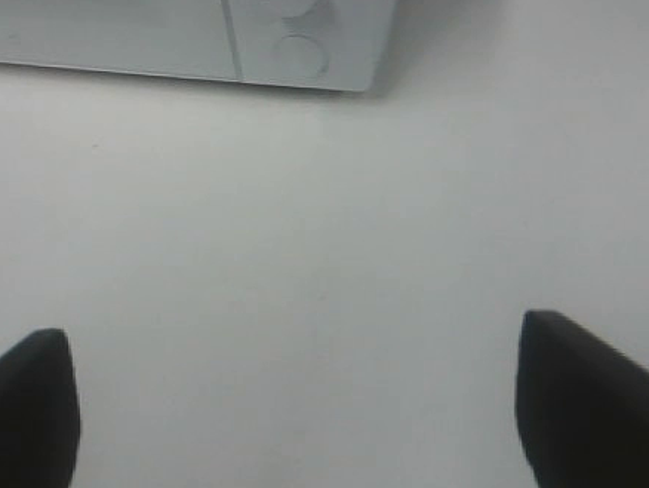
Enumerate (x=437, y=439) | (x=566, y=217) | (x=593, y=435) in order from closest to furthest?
1. (x=593, y=435)
2. (x=437, y=439)
3. (x=566, y=217)

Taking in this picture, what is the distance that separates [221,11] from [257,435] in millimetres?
253

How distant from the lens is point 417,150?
1.550 feet

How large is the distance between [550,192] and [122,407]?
0.891ft

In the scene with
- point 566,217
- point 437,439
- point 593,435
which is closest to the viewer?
point 593,435

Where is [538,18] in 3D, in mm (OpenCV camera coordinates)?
(155, -164, 540)

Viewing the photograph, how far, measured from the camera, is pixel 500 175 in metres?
0.458

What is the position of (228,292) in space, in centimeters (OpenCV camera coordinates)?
(-5.4, 2.7, 41.7)

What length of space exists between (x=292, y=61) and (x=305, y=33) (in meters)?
0.026

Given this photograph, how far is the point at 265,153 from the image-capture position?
47.5 cm

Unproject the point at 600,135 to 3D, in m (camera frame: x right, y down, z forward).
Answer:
(0.173, -0.068, 0.474)

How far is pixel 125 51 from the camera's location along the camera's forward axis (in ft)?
1.636

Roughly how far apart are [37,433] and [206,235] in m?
0.332

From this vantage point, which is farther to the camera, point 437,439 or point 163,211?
point 163,211

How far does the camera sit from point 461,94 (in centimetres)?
50.0

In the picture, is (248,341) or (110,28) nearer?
(248,341)

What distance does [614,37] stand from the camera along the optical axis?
1.722 feet

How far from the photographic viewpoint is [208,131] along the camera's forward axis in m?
0.489

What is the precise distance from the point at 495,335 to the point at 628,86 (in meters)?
0.213

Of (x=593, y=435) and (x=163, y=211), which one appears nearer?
(x=593, y=435)

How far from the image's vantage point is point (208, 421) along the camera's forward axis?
377 mm

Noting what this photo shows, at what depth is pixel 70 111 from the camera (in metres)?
0.505

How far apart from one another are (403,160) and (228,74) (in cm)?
13.4
